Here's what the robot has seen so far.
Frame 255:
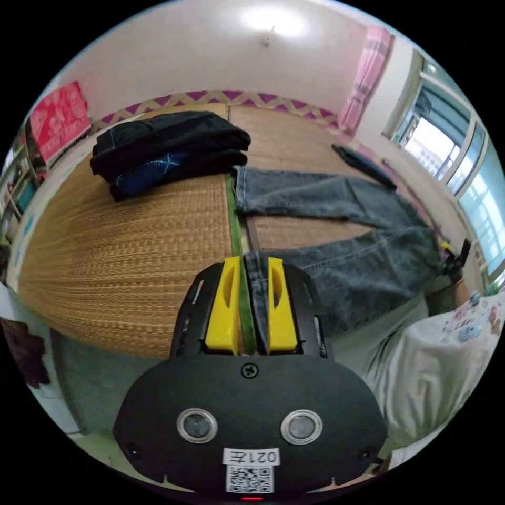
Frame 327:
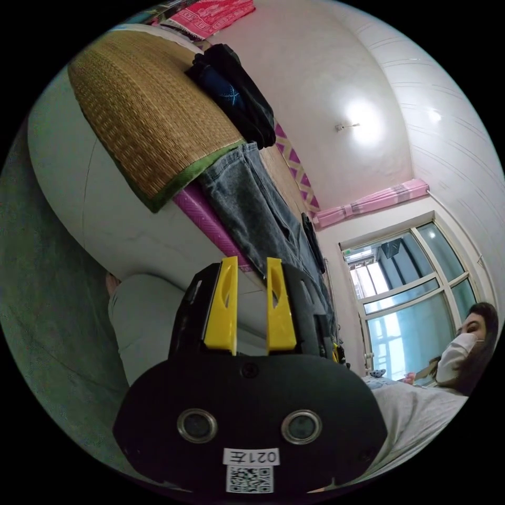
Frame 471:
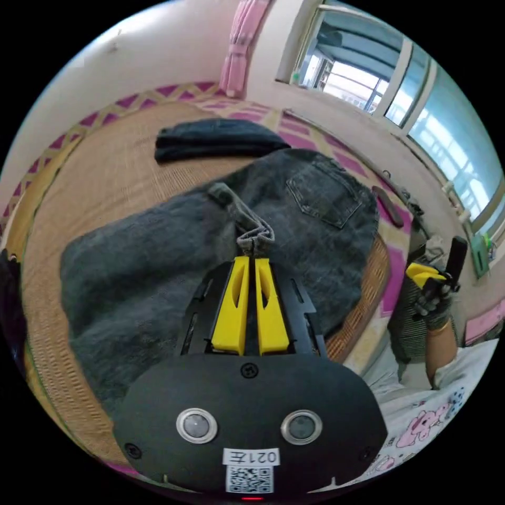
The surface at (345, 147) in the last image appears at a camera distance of 0.824 meters.
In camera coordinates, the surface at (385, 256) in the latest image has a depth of 0.319 meters.
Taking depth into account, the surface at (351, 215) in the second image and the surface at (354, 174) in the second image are 0.800 meters apart.
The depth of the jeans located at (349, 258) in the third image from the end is 0.330 meters.
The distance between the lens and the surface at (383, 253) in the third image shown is 0.323 meters.
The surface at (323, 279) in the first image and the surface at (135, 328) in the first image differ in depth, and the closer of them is the surface at (135, 328) in the first image.
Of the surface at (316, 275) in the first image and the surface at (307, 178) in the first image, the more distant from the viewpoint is the surface at (307, 178) in the first image.
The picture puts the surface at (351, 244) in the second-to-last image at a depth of 2.362 meters.
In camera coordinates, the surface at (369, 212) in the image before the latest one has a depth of 2.303 meters.
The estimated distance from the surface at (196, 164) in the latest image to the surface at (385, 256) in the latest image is 0.558 meters.
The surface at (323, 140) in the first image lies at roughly 0.908 meters from the camera.
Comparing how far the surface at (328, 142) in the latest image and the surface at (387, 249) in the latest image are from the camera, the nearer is the surface at (387, 249) in the latest image.
